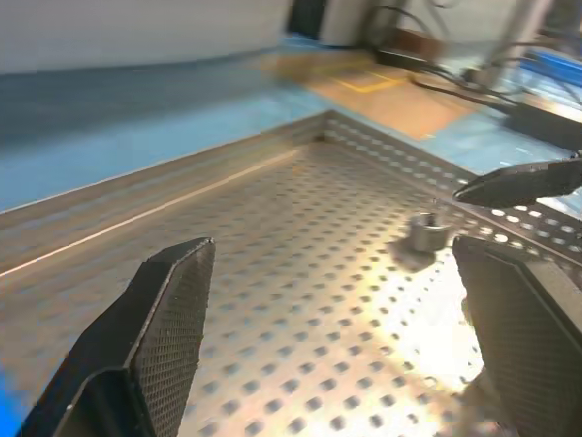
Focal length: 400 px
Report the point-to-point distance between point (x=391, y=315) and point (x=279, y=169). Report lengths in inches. Just about 7.3 inches.
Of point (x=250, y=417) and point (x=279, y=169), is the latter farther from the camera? yes
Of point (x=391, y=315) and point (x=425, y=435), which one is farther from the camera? That would be point (x=391, y=315).
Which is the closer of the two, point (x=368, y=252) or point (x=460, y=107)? Point (x=368, y=252) is closest.
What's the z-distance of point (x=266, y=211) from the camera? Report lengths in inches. It's roughly 12.5 inches from the lens.
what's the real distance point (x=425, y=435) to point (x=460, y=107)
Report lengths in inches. About 25.6 inches, straight-line.
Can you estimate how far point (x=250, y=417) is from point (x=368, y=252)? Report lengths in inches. Best guess: 6.3 inches.
